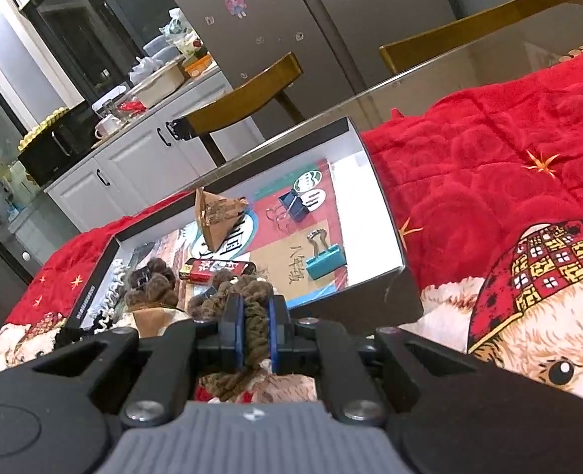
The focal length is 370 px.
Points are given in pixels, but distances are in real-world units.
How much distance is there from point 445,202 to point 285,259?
0.414 ft

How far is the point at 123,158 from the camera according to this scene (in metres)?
1.796

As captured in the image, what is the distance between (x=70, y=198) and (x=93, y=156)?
1.148 feet

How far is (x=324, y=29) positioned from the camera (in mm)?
1181

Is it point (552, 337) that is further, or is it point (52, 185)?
point (52, 185)

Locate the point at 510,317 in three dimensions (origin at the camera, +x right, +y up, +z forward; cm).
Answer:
(11.3, -4.2, 16.4)

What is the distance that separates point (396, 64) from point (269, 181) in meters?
0.342

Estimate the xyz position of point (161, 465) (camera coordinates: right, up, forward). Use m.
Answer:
(-0.017, -0.033, 0.043)

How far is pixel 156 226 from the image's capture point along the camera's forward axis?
0.420 metres

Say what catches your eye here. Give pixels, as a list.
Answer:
- box [378,205]
- brown knitted hair tie [254,320]

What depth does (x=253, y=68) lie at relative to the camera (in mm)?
1259

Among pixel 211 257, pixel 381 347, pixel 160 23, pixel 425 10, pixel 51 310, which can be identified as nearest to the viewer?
pixel 381 347

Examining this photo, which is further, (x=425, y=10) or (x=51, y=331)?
(x=425, y=10)

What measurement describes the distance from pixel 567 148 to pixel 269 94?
3.066ft

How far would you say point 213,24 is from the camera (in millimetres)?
1149

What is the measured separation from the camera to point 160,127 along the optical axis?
1.715 meters

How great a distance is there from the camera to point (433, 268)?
0.215 metres

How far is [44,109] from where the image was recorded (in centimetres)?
194.8
